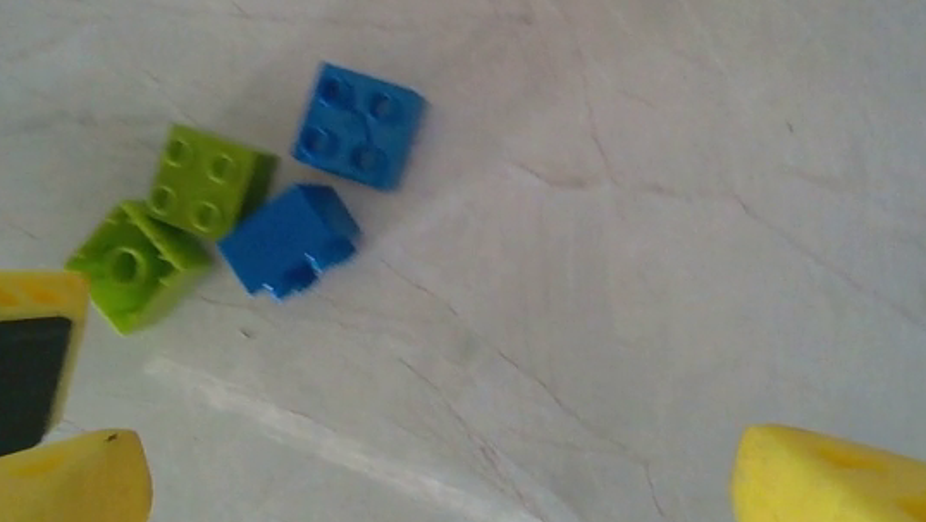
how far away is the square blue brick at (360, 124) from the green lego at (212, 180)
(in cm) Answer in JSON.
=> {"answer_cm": 5.0}
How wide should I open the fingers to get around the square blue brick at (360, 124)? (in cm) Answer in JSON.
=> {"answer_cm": 3.3}
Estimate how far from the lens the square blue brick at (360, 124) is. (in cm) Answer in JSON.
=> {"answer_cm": 20.4}
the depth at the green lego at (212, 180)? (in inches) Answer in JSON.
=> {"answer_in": 8.3}
